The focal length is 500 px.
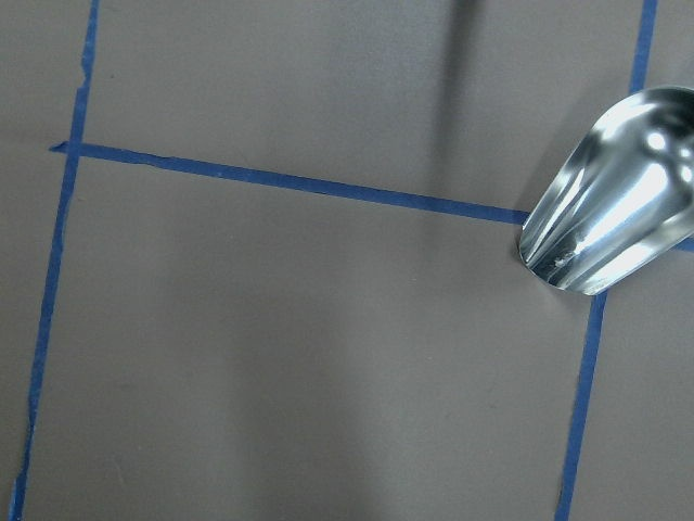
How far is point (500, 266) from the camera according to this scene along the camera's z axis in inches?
14.31

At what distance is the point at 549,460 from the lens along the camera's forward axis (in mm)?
363

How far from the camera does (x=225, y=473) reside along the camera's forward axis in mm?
375

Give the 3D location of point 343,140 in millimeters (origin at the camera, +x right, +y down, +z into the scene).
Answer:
(-4, -87, 368)

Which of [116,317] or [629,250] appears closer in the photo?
[629,250]

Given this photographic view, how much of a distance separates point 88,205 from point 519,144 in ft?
1.06

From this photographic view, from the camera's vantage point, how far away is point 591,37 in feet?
1.18

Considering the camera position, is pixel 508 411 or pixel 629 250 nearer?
pixel 629 250

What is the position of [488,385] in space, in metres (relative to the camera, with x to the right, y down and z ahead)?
(0.102, 0.092, 0.365)

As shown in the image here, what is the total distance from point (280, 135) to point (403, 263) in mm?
131

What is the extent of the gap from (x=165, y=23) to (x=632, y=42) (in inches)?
13.42

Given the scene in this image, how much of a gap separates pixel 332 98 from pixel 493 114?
0.12 m

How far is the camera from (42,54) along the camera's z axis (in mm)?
378

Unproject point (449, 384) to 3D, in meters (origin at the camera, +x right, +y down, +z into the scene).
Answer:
(0.074, 0.092, 0.366)

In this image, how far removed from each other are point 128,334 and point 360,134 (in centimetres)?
22.9

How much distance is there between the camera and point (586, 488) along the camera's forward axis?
362 millimetres

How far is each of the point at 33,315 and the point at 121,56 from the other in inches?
8.13

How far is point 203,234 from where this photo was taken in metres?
0.37

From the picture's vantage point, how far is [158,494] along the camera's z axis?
1.237 feet

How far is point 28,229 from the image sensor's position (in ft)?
1.25
